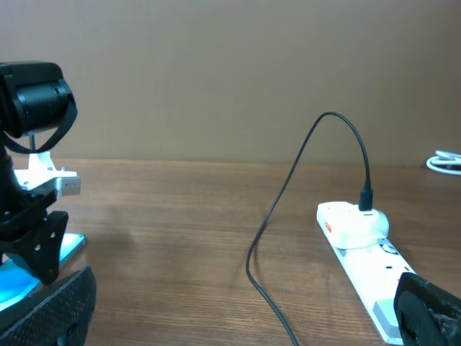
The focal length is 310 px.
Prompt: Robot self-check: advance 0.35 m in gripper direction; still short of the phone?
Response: No.

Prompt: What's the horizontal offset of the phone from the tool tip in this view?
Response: 0.251 m to the left.

